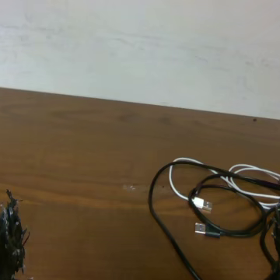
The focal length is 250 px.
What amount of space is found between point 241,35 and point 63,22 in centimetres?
38.5

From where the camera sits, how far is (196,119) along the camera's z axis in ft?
1.922

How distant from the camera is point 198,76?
596mm

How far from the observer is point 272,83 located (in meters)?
0.611

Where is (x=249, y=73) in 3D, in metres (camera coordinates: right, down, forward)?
(0.263, -0.159, 0.596)

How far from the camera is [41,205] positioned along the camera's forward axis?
0.311m

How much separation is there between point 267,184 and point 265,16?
365 mm

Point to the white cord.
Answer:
(249,166)

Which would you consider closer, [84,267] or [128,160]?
[84,267]

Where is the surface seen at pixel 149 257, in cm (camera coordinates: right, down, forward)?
(1.0, 12.5, 26.7)

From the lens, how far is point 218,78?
1.965 feet

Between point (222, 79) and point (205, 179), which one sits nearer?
point (205, 179)

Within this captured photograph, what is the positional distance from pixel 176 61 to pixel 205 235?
402 millimetres

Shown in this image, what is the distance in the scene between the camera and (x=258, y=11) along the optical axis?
0.527 meters

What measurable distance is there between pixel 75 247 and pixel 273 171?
35.2 centimetres

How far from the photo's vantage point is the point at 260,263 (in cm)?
27.7

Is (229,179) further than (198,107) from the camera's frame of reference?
No

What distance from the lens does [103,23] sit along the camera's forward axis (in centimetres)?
52.9
